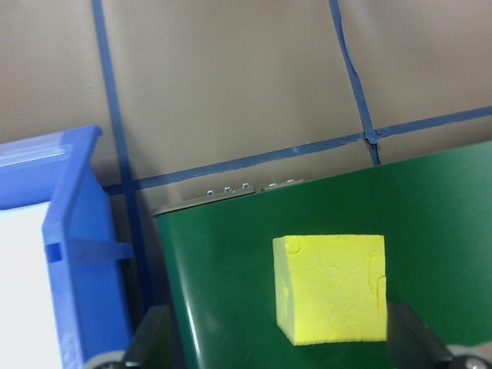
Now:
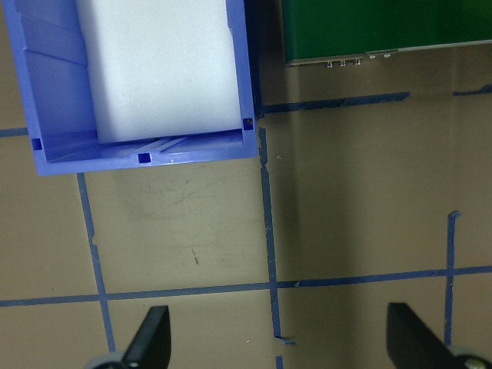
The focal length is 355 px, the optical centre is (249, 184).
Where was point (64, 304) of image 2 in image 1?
out of view
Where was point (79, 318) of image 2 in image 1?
out of view
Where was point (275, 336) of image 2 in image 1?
out of view
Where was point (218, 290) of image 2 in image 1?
out of view
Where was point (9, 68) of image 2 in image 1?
out of view
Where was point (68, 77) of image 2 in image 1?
out of view
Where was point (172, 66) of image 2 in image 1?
out of view
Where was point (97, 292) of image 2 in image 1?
out of view
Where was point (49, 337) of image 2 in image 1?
out of view
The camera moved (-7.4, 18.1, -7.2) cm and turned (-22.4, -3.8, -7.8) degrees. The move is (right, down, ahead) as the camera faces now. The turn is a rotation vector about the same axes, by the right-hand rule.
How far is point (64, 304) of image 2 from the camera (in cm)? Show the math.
Same point in image 1: out of view, so can't triangulate
Depth by eye: about 50.9 cm
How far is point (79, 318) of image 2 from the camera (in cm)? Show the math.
Same point in image 1: out of view, so can't triangulate
Depth by eye: about 51.3 cm
